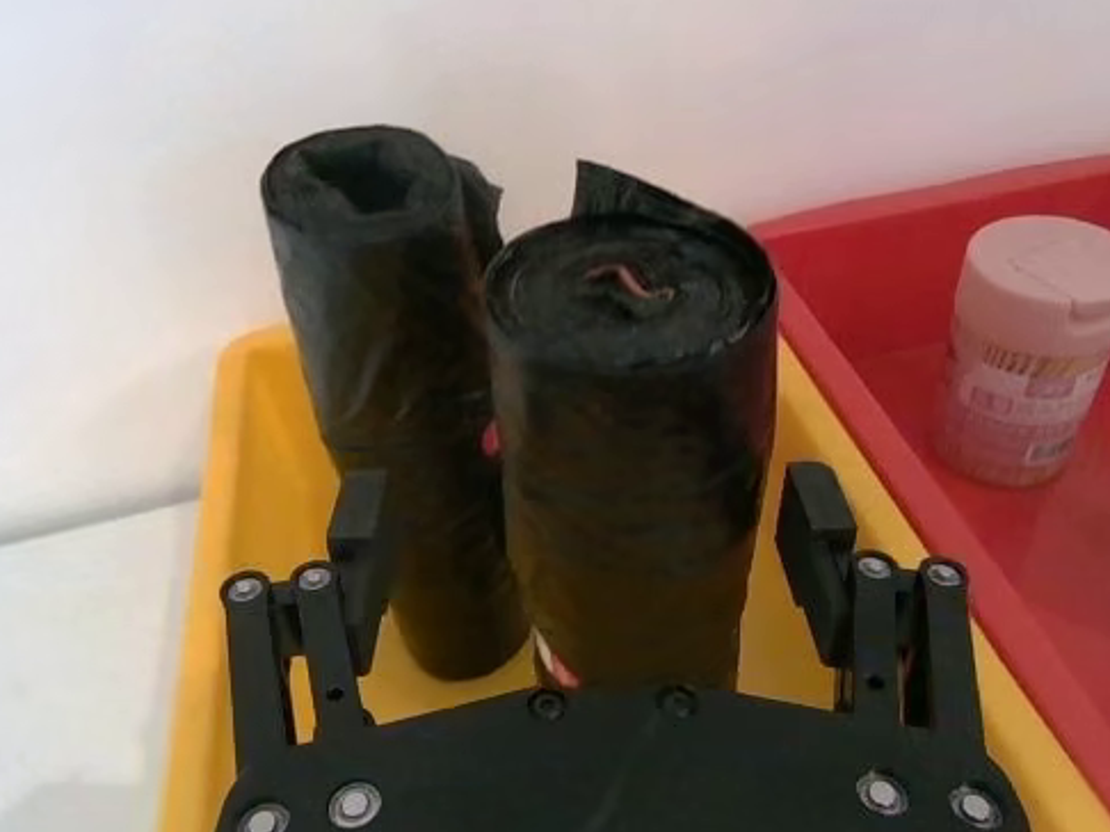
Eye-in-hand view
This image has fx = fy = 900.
the pink-lidded jar located at (1049, 284) breadth - 2 inches
camera range to the roll located at (384, 222) - 7 inches
viewer distance to the pink-lidded jar located at (1049, 284) - 11 inches
